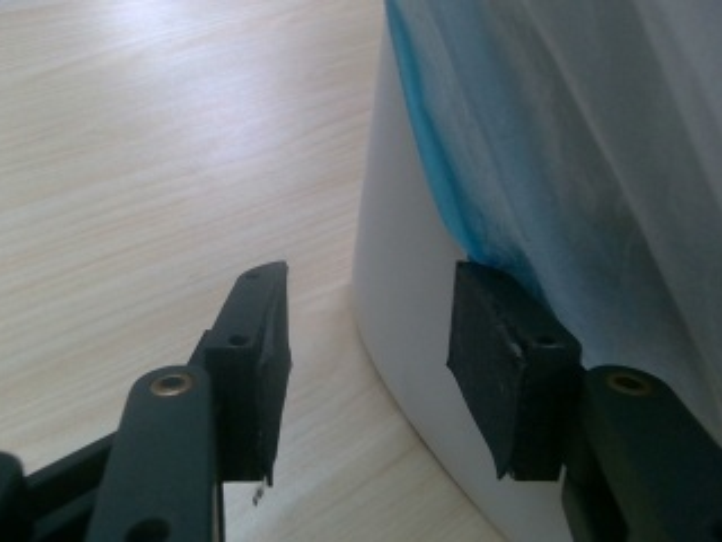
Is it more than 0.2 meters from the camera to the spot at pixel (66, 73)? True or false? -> true
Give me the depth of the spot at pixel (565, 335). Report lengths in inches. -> about 3.0 inches
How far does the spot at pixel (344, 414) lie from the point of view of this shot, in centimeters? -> about 20.3 centimeters
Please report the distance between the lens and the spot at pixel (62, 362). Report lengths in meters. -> about 0.193 meters
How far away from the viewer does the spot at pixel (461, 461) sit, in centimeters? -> about 18.1 centimeters
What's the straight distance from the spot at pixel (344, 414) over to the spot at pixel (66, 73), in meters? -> about 0.271 meters
